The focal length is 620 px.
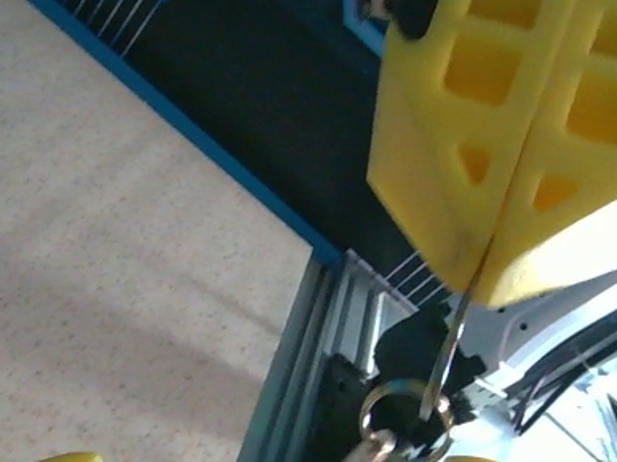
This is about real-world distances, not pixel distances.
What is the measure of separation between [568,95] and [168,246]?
1.585 ft

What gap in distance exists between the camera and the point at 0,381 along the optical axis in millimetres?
346

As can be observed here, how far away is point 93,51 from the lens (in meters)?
0.704

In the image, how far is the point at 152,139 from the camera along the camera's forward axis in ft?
2.142

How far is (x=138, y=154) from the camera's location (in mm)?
616

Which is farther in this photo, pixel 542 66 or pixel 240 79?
pixel 240 79

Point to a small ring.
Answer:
[408, 418]

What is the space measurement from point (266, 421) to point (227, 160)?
1.194ft

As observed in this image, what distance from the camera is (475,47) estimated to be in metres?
0.098

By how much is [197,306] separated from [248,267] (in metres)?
0.103

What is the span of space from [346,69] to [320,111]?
0.056m

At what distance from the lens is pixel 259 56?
0.722m

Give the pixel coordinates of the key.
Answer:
(454,341)

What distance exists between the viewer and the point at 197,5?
2.335 feet

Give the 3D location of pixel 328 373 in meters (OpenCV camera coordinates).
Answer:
(0.018, 0.132, 0.574)

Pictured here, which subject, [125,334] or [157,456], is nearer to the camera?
[157,456]

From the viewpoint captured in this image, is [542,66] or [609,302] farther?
[609,302]

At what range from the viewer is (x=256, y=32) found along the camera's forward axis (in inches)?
28.03

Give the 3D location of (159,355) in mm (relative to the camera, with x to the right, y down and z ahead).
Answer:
(-111, 92, 449)
